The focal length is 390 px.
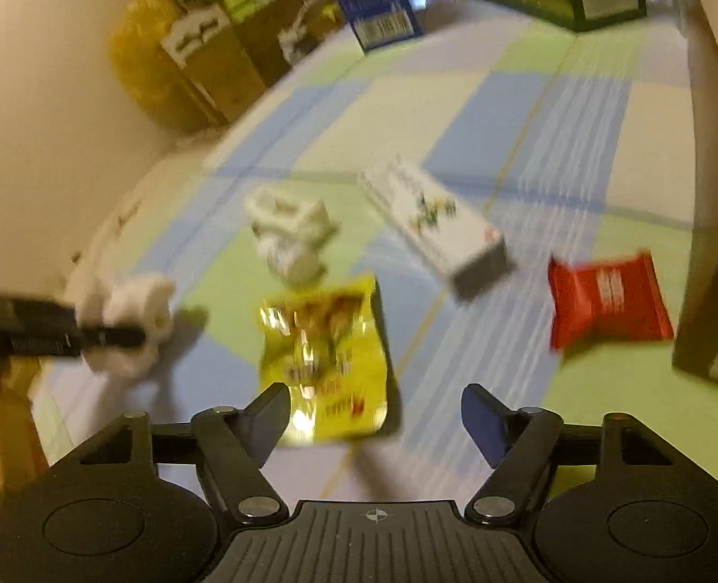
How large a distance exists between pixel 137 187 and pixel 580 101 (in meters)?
1.682

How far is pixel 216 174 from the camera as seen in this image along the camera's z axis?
1.536 ft

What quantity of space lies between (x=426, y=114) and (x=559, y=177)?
0.514ft

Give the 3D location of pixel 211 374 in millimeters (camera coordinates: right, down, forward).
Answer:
(-104, 58, 266)

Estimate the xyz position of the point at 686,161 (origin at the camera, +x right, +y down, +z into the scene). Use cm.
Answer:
(22.3, -9.1, 19.7)

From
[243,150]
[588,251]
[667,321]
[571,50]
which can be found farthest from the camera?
[243,150]

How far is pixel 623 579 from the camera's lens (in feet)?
0.113

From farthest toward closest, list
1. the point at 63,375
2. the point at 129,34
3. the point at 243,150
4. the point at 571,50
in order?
the point at 129,34 > the point at 243,150 > the point at 63,375 > the point at 571,50

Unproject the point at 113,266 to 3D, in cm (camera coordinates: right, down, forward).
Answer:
(-80.8, -8.3, 114.4)

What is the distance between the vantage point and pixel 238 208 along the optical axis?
1.271ft

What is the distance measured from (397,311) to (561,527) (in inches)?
7.37

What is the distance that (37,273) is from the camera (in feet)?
4.208

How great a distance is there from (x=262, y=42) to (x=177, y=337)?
1.085 meters

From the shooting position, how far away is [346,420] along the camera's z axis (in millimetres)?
192

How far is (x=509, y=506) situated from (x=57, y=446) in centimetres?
43.6

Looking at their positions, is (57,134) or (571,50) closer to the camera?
(571,50)

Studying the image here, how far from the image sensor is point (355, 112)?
405 mm

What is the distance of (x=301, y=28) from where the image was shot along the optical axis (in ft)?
3.305

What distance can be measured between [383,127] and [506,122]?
12.1 cm

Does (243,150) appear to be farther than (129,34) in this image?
No

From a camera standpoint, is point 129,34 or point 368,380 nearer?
point 368,380

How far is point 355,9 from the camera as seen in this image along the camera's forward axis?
448 millimetres

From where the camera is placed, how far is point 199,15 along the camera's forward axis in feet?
3.935
